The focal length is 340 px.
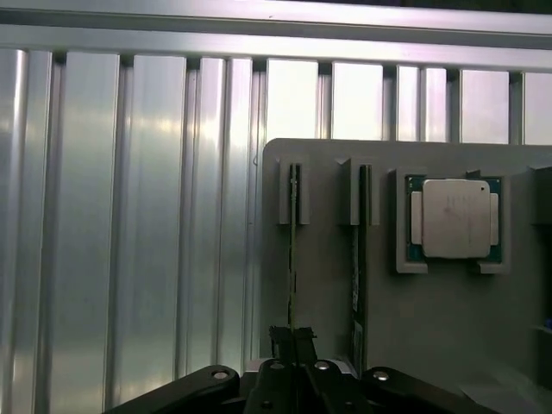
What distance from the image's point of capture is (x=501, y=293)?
0.196 meters

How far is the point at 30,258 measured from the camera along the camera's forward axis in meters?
0.196

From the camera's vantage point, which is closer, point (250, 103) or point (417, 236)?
point (417, 236)

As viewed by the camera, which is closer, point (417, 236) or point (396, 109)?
point (417, 236)

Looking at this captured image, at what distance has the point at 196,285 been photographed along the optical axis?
0.199 m

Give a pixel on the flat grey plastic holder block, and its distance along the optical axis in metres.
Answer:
(448, 328), 0.195 metres

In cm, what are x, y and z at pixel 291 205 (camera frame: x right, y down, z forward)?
(0.8, -0.3, 17.3)

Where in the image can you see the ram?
(293, 250)

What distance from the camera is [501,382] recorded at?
0.196 metres

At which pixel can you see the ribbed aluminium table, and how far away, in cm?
(129,216), 19.9 cm

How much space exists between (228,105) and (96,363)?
17.0cm

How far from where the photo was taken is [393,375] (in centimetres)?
10.0

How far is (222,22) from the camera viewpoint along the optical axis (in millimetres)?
205

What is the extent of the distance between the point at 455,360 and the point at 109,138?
241 millimetres

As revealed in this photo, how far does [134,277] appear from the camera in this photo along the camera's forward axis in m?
0.198

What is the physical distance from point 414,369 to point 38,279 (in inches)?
8.82

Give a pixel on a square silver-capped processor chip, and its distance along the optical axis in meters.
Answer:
[454, 217], 0.183 meters

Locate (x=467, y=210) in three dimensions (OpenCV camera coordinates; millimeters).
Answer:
(105, -1, 184)

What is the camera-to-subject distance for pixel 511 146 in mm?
202

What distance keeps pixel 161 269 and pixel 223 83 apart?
0.117 m
